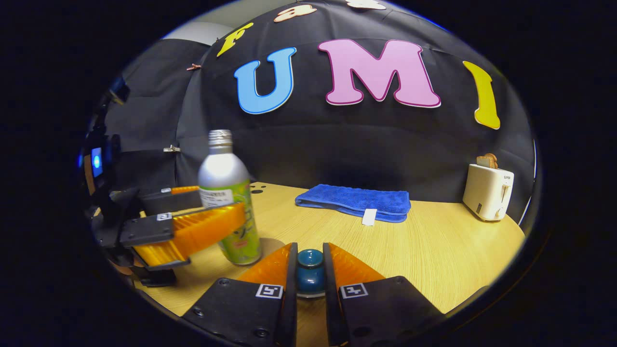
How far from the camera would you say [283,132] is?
1.924ft

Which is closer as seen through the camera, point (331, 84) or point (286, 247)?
point (286, 247)

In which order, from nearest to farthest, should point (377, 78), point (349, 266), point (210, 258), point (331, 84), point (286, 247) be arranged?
point (349, 266), point (286, 247), point (210, 258), point (377, 78), point (331, 84)

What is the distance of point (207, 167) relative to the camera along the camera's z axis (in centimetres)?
14.4

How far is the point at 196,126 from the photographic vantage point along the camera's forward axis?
758 millimetres

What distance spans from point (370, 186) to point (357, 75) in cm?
43.6

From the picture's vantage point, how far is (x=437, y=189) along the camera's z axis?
392mm

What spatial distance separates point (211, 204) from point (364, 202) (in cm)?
39.6

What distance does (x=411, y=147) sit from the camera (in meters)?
0.40

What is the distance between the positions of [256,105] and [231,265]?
660 mm

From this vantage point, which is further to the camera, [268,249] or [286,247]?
[268,249]

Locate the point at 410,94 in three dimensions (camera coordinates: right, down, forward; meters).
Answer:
(0.298, -0.278, 0.318)

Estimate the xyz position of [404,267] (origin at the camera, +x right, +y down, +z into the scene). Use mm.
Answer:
(151, 163, 171)

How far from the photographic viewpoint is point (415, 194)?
445 millimetres

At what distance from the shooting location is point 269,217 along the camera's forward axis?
0.40 meters

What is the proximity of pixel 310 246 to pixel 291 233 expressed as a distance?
6.3cm

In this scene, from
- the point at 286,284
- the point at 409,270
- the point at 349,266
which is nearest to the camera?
the point at 286,284

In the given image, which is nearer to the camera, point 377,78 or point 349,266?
point 349,266

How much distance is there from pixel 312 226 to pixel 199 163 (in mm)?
896

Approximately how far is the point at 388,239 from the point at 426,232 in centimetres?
10.1

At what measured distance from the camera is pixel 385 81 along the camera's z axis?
339mm

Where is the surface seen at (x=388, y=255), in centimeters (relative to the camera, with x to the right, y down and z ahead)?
(13.8, 15.5, 21.4)

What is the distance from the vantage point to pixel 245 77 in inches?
21.10
